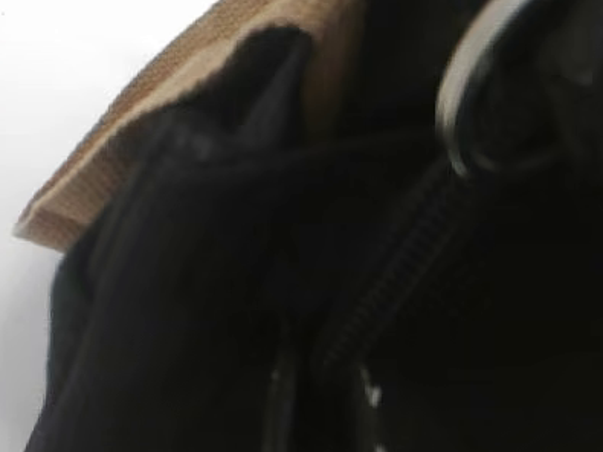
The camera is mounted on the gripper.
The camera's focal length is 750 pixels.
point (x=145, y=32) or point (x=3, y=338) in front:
Point (x=3, y=338)
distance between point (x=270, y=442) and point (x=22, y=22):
31 cm
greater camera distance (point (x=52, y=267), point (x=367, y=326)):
Point (x=52, y=267)
